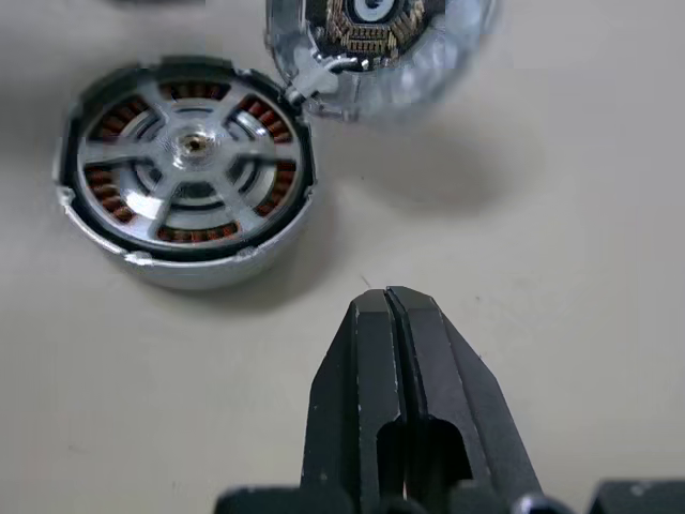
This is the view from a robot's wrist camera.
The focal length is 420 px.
distance from camera to the surface at <234, 112>	17 centimetres
farther of the surface at <518, 444> and the surface at <343, 76>	the surface at <343, 76>
depth reading for the spoked rotor at <191, 145>	16 centimetres
depth difference (the surface at <260, 111> farther than the surface at <385, 26>)	3 centimetres
